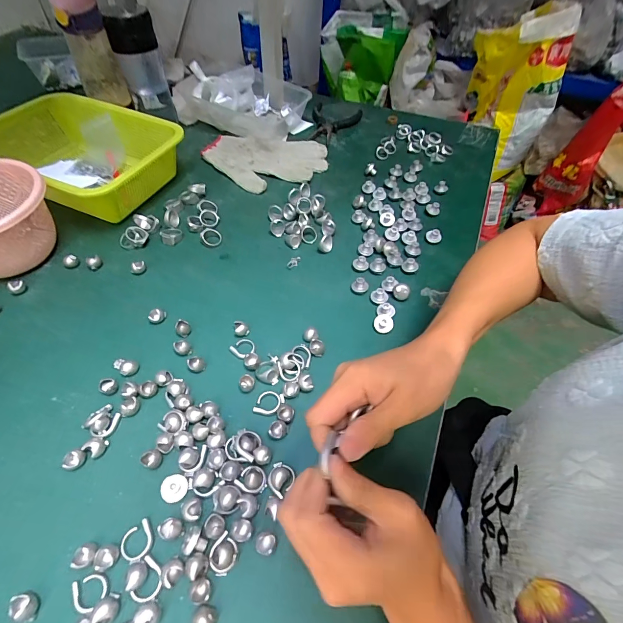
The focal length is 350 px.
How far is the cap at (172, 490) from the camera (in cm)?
29.0
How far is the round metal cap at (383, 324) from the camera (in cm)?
39.2
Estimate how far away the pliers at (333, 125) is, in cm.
66.9
